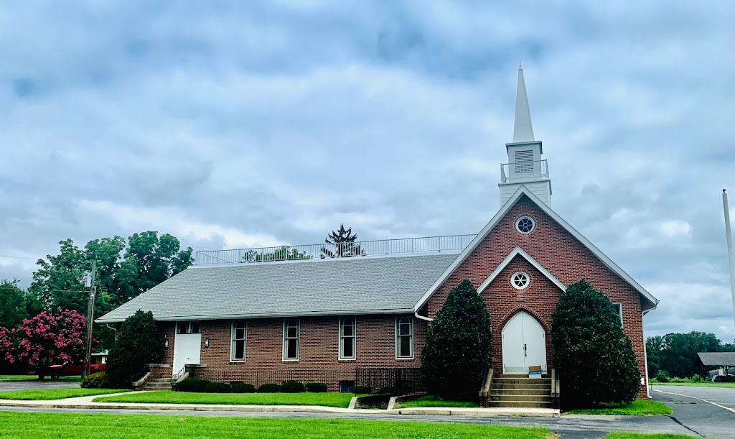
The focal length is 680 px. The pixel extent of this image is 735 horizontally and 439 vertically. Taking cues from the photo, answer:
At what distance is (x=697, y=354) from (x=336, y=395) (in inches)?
2551

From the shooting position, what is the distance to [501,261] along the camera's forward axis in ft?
80.0

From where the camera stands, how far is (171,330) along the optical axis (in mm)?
31047

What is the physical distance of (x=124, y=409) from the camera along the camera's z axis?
68.7 ft

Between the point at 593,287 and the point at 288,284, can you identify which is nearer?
the point at 593,287

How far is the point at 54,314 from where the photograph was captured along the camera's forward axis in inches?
1884

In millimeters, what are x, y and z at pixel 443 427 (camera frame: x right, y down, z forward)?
(1597, 4389, 14320)

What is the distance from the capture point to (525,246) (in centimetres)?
2436

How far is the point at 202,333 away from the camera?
3048 centimetres

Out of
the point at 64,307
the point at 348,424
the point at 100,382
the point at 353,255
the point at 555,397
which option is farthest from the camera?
the point at 64,307

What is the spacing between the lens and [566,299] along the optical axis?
2178 centimetres

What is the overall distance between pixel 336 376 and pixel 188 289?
34.2 feet

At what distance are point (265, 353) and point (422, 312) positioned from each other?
24.9ft

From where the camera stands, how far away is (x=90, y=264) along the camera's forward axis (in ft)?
164

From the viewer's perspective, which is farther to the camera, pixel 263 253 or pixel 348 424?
pixel 263 253

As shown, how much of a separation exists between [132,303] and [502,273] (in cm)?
1901

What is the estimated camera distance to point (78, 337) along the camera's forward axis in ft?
133

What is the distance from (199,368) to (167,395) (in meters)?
5.08

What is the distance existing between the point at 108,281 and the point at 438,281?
33.5 meters

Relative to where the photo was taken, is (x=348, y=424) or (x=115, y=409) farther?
(x=115, y=409)

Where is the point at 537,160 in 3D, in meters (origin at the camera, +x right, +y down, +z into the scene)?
(7.20, -2.49, 28.70)

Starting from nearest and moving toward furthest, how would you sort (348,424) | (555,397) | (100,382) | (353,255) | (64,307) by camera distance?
(348,424)
(555,397)
(100,382)
(353,255)
(64,307)

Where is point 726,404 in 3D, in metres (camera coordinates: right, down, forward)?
(11.90, 6.15, 22.55)
